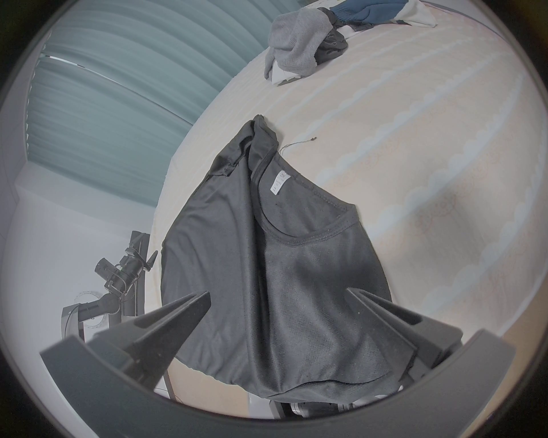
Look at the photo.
Looking at this photo, what's the depth of the point at (245, 212), in inches?
=> 7.7
Which of these is closer to the viewer: the point at (282, 115) or the point at (263, 208)?
=> point at (263, 208)
How far is the point at (145, 143) from where the picture was taken, in inches?
=> 46.9
Along the viewing direction, how far away is the point at (391, 134), in inches?
=> 4.4
Is the point at (162, 208) or the point at (205, 114) the nearer one?
=> point at (162, 208)
